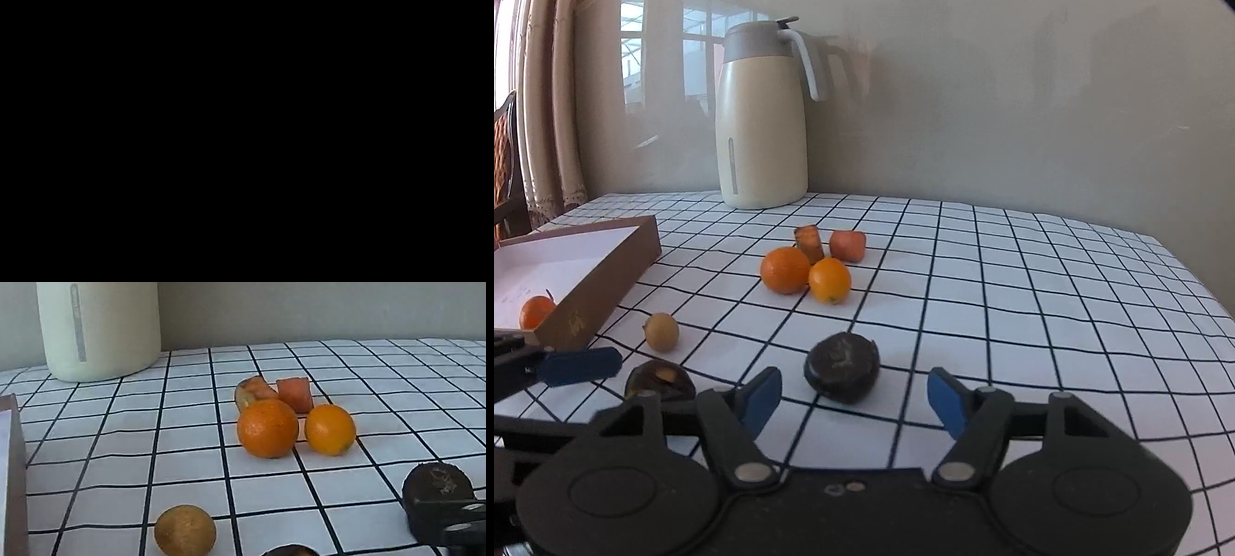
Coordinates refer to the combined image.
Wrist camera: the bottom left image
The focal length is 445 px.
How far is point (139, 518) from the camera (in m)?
0.237
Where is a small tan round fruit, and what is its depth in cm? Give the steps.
Position in the image: (185, 533)
Opposite edges: (164, 512), (207, 555)
Size in the image = √((207 - 164)² + (555 - 512)²) = 61 px
True size ≈ 2.8 cm
Depth = focal length · true size / size in the image = 445 · 2.8 / 61 = 20.4 cm
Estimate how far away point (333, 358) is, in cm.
49.1
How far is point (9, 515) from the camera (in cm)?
16.8
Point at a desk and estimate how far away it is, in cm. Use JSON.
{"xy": [473, 391], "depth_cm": 40.4}
